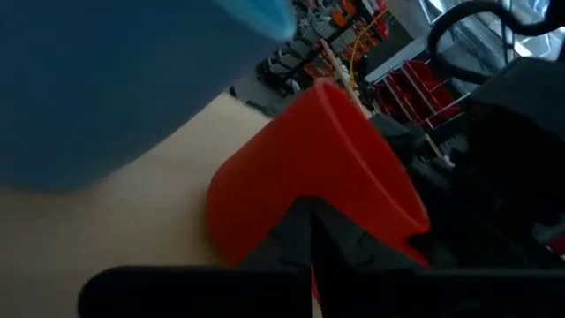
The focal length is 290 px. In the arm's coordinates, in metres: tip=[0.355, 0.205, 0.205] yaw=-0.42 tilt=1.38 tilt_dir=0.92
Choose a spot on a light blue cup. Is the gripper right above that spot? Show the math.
Light blue cup: at (116, 66)
Spot straight below the gripper: (197, 275)
Gap right in the picture ≈ -0.078 m
Gap up in the picture ≈ -0.002 m
Picture right, in the arm's axes = (cos(yaw), sin(yaw)) = (cos(-0.42), sin(-0.42)) = (0.913, -0.408)
Picture up, in the arm's axes = (-sin(yaw), cos(yaw)) = (0.408, 0.913)
Move = gap right × picture right + gap up × picture up = -0.078 × (0.913, -0.408) + (-0.002) × (0.408, 0.913) = (-0.072, 0.030) m
Goal = tip + move = (0.355, 0.205) + (-0.072, 0.030) = (0.283, 0.235) m
Distance to move = √((-0.072)² + 0.030²) = 0.078 m
Lined up (within 0.02 m)? 0.078 ≥ 0.02, so no
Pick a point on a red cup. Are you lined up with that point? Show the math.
Red cup: at (319, 155)
Spot straight below the gripper: (197, 275)
Gap right in the picture ≈ -0.009 m, after correcting for the viewing angle (in raw pixels, the point is right of the landing spot)
Gap up in the picture ≈ 0.017 m
Picture right, in the arm's axes = (cos(yaw), sin(yaw)) = (cos(-0.42), sin(-0.42)) = (0.913, -0.408)
Picture up, in the arm's axes = (-sin(yaw), cos(yaw)) = (0.408, 0.913)
Move = gap right × picture right + gap up × picture up = -0.009 × (0.913, -0.408) + 0.017 × (0.408, 0.913) = (-0.001, 0.019) m
Goal = tip + move = (0.355, 0.205) + (-0.001, 0.019) = (0.354, 0.224) m
Distance to move = √((-0.001)² + 0.019²) = 0.019 m
Lined up (within 0.02 m)? 0.019 < 0.02, so yes
